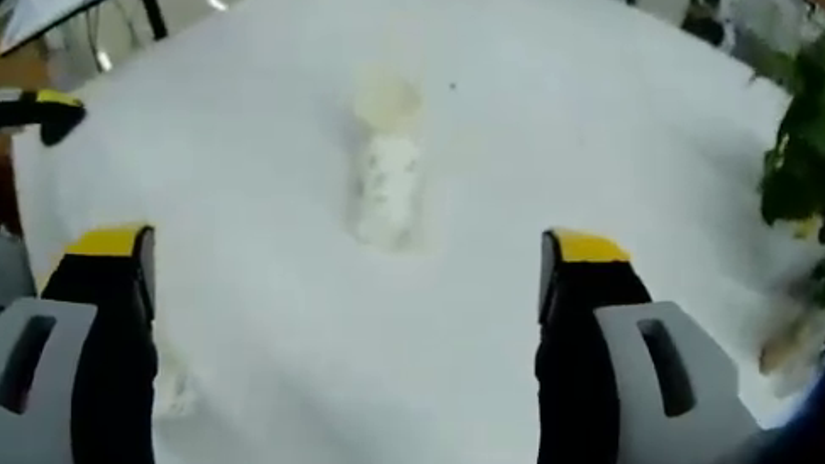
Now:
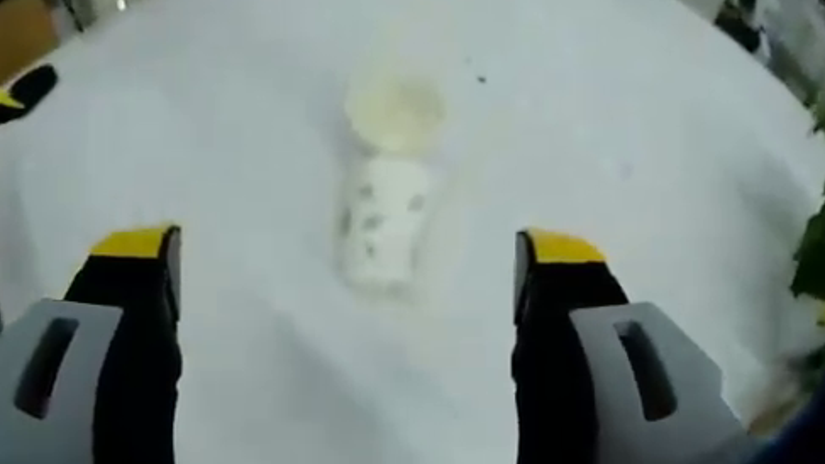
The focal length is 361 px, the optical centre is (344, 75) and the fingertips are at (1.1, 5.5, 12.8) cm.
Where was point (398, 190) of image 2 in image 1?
[397, 158]
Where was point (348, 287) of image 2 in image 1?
[364, 244]
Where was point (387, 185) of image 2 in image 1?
[387, 155]
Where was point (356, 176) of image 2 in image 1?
[364, 153]
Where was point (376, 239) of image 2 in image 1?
[384, 196]
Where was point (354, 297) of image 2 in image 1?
[370, 252]
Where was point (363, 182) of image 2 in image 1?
[369, 154]
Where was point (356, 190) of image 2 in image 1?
[365, 162]
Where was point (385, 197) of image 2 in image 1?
[387, 163]
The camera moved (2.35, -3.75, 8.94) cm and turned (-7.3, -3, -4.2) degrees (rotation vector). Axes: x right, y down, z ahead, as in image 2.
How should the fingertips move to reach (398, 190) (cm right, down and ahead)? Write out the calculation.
In image 1: (397, 158)
Lens distortion: small
With the camera's turn undone = (397, 158) rotated by (7.3, 3, 4.2) degrees = (411, 116)
Disparity in y = 116 - 190 = -74 px
Pixels from centre = 116 - 75 = 41 px
Depth = (focal length * move down - pixels from centre * move ahead) / disparity = (361 * (-3.75) - 41 * 8.94) / (-74) = (-1353.75 - 366.54) / (-74) = -1720.29 / (-74) = 23.2 cm
Right of the camera ~ 3.7 cm
Down from the camera ~ 7.7 cm
From the fingertips = (right, down, depth) - fingertips = (3.7, 7.7, 23.2) - (1.1, 5.5, 12.8) = (2.6, 2.2, 10.4) cm
Would closing now pinch that exact spot? no
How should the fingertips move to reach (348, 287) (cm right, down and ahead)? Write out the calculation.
In image 1: (364, 244)
Lens distortion: too large to triangulate
Depth by eye ~ 23.3 cm
Right of the camera ~ 0.3 cm
Down from the camera ~ 15.6 cm
From the fingertips = (right, down, depth) - fingertips = (0.3, 15.6, 23.3) - (1.1, 5.5, 12.8) = (-0.8, 10.1, 10.5) cm
Would closing now pinch that exact spot? no
